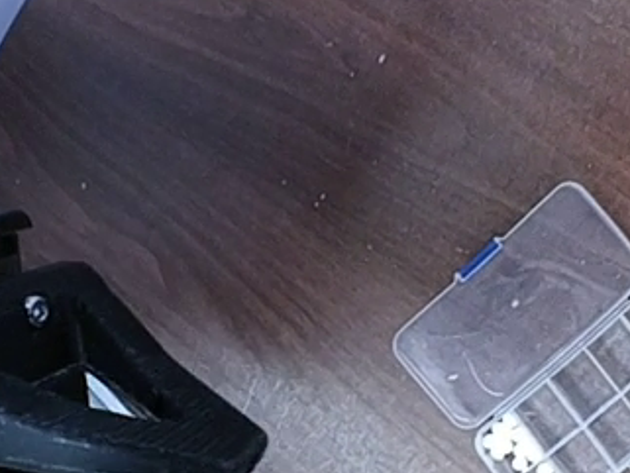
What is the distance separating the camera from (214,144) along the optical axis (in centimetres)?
44.5

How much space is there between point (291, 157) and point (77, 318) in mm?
286

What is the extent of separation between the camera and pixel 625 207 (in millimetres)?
330

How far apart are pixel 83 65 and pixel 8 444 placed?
0.470 meters

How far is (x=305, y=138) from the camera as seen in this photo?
41.6cm

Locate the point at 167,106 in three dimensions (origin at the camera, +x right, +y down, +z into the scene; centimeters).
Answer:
(-10.6, -9.4, 46.9)

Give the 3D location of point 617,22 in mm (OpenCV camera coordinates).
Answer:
(175, -123, 345)

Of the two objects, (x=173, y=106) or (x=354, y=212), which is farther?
(x=173, y=106)

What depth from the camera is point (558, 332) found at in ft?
1.088

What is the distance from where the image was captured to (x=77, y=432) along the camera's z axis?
0.338 feet

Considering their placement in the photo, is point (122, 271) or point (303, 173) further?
point (122, 271)

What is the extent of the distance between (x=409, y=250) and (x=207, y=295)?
0.450 ft

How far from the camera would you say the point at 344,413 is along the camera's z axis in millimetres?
376

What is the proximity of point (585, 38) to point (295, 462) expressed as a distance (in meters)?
0.301

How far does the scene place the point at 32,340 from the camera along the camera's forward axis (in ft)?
0.438

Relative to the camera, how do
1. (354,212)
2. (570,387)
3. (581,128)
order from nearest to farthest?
(570,387)
(581,128)
(354,212)

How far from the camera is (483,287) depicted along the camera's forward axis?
0.354 metres

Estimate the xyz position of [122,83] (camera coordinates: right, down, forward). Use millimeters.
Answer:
(-147, -119, 492)

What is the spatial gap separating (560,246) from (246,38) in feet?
0.827

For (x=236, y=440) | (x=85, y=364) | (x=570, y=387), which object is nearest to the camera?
(x=236, y=440)

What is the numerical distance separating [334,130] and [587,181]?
0.156 m

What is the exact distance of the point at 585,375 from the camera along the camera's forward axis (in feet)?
1.036

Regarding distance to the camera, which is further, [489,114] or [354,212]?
[354,212]
